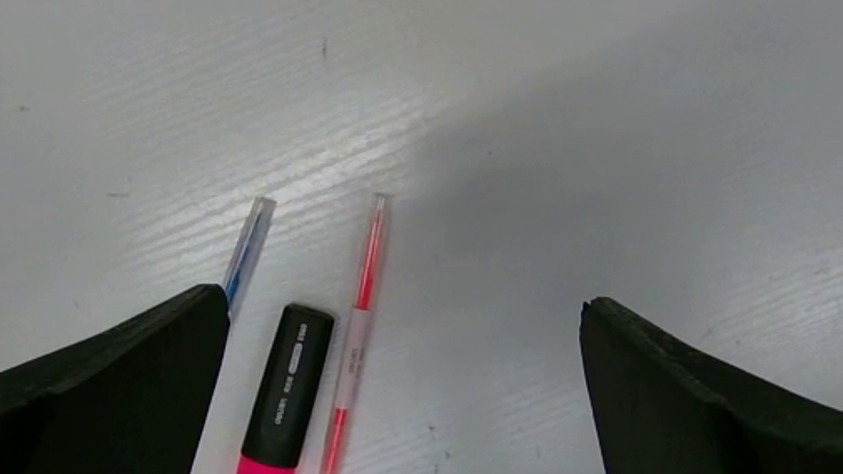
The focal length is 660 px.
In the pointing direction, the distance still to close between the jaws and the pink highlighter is 1.6 inches.
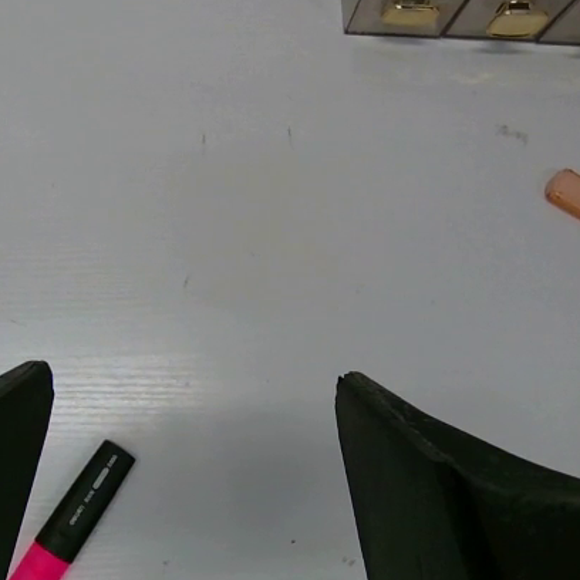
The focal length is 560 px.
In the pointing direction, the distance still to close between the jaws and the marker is 1.4 inches.
